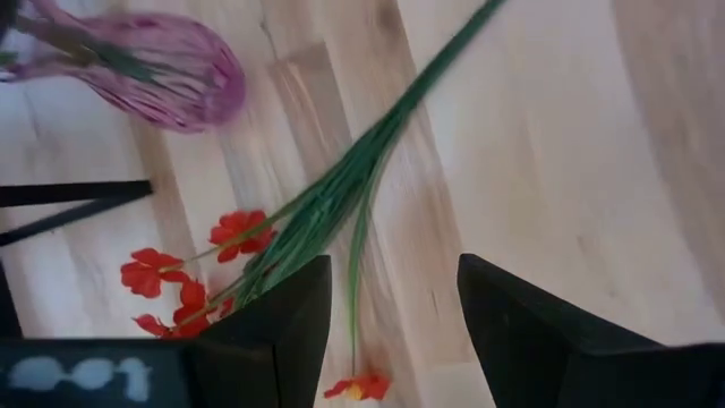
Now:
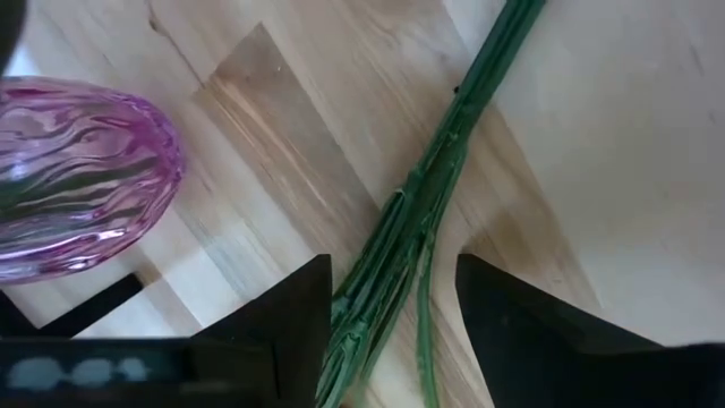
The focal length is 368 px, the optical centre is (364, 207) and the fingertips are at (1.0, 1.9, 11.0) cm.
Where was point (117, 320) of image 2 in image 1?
[105, 225]
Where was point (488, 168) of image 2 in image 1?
[418, 141]
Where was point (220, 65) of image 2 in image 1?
[291, 53]
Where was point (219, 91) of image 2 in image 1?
[285, 67]
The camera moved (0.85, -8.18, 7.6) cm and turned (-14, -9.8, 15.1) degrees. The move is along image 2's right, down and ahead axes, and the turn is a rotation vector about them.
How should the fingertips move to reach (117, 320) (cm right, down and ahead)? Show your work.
In image 1: (105, 225)
Lens distortion: small
Corrected for the turn = (105, 225) rotated by (14, 9.8, -15.1) degrees = (191, 191)
Disparity in y = 191 - 320 = -129 px
Pixels from centre = 191 - 207 = -16 px
Depth = (focal length · move down - pixels from centre · move ahead) / disparity = (368 · (-8.18) - (-16) · 7.6) / (-129) = (-3010.24 - (-121.6)) / (-129) = -2888.64 / (-129) = 22.4 cm
Right of the camera ≈ -15.3 cm
Down from the camera ≈ 6.9 cm
Offset = (right, down, depth) - fingertips = (-15.3, 6.9, 22.4) - (1.0, 1.9, 11.0) = (-16.3, 5.0, 11.4) cm
Is that point where the fingertips would close? no
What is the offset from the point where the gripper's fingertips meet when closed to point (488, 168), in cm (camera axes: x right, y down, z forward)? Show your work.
In image 1: (418, 141)
Lens distortion: small
Corrected for the turn = (418, 141) rotated by (14, 9.8, -15.1) degrees = (457, 15)
Disparity in y = 15 - 168 = -153 px
Pixels from centre = 15 - 207 = -192 px
Depth = (focal length · move down - pixels from centre · move ahead) / disparity = (368 · (-8.18) - (-192) · 7.6) / (-153) = (-3010.24 - (-1459.2)) / (-153) = -1551.04 / (-153) = 10.1 cm
Right of the camera = (x - centre x) · depth / focal length = (488 - 364) · 10.1 / 368 = 3.4 cm
Down from the camera = (y - centre y) · depth / focal length = (168 - 207) · 10.1 / 368 = -1.1 cm
Offset = (right, down, depth) - fingertips = (3.4, -1.1, 10.1) - (1.0, 1.9, 11.0) = (2.4, -3.0, -0.9) cm
Is that point where the fingertips would close? no
